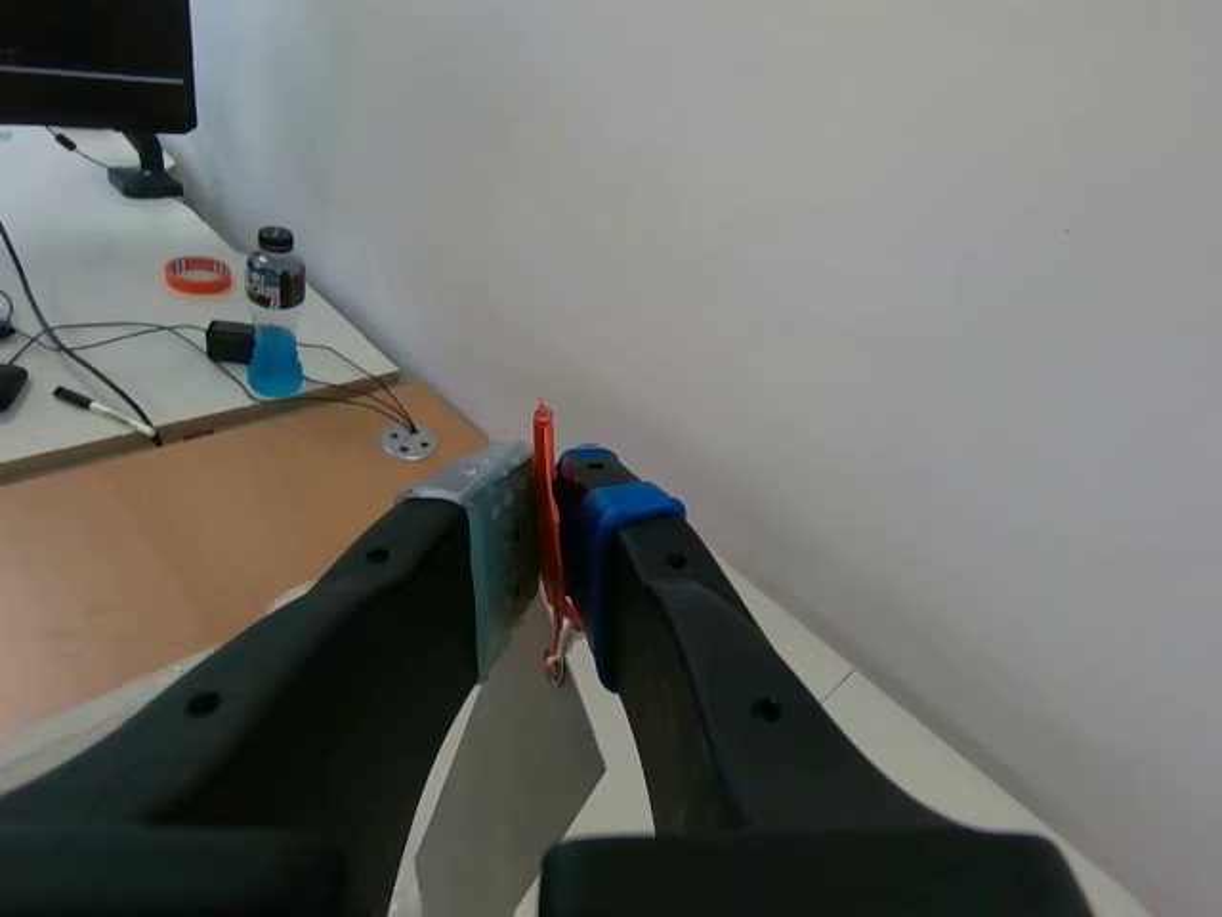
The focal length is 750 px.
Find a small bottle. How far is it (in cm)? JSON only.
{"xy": [273, 268], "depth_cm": 89.9}
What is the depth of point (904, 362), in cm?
63.0
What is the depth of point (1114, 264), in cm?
51.1
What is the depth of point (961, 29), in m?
0.529
